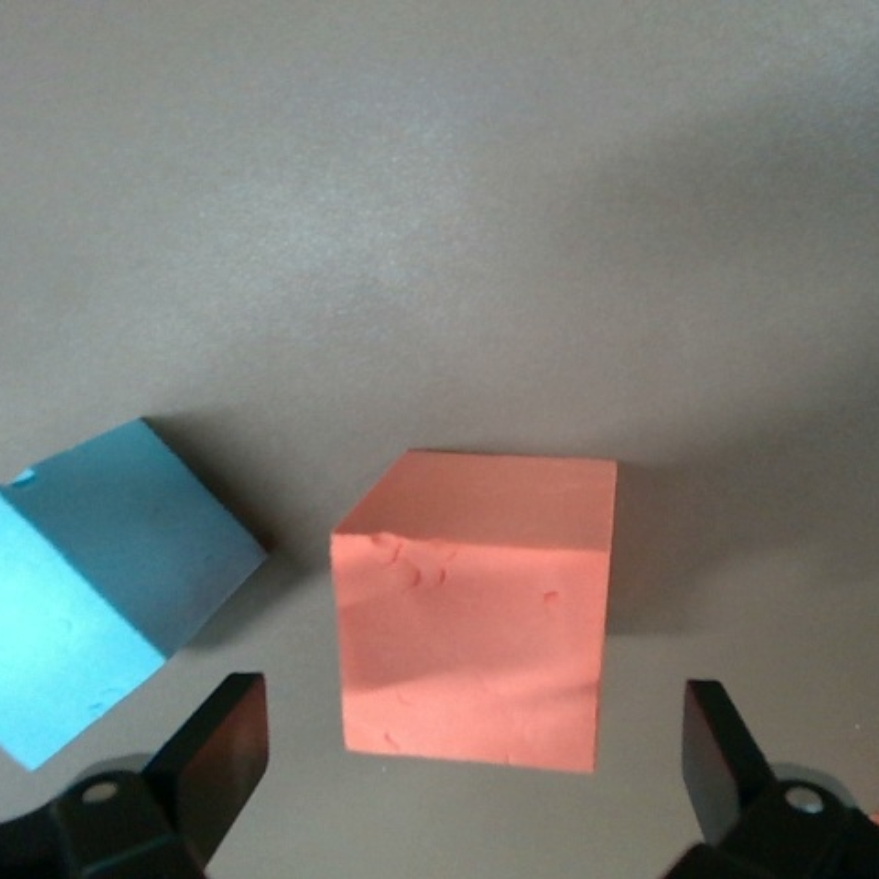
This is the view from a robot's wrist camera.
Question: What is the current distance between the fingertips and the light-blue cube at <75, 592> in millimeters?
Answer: 101

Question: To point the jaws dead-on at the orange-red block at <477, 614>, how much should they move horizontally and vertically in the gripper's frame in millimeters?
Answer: 1 to the right and 26 up

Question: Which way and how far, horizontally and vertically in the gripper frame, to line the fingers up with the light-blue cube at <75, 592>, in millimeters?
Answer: 97 to the left and 26 up

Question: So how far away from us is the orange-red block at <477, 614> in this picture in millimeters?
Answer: 158

